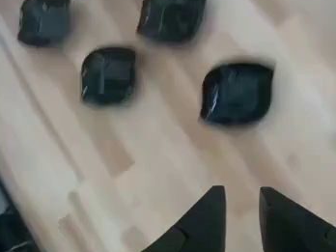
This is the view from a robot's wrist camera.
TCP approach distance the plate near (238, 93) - 29.1 centimetres
